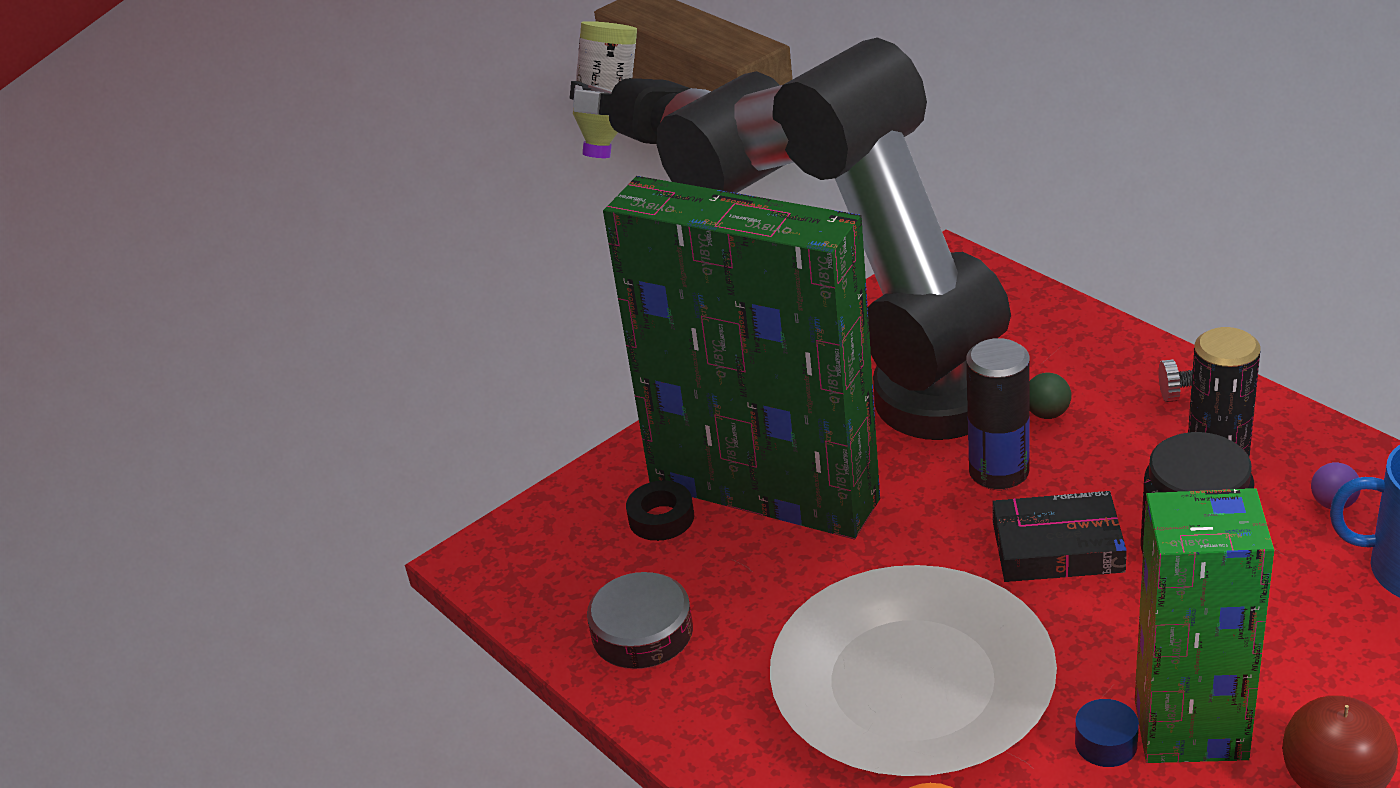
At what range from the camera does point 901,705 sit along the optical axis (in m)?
1.37

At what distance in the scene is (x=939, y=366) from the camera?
155.5cm

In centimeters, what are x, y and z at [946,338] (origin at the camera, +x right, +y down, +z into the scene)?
(21.8, -4.9, 155.2)

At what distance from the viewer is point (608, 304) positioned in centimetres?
302.9

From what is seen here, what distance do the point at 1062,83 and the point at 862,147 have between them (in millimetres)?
2066

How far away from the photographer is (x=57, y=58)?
4.08 meters

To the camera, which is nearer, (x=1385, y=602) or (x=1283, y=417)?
(x=1385, y=602)

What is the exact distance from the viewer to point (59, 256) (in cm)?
336.7

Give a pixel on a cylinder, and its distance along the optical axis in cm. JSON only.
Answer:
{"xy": [1106, 732], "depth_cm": 129.7}

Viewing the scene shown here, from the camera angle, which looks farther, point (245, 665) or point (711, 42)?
point (711, 42)

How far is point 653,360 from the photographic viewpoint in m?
1.51

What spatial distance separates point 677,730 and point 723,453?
0.881 ft

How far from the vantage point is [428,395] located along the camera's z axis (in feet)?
9.45

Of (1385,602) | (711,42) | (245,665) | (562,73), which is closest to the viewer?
(1385,602)

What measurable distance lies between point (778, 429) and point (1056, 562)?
0.26 metres

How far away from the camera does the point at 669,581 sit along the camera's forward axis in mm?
1460

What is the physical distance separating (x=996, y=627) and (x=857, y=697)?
12.9 cm

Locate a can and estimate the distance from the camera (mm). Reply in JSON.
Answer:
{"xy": [998, 413], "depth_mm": 1497}

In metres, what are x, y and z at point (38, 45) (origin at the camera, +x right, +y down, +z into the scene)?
(-1.531, -0.807, 4.067)
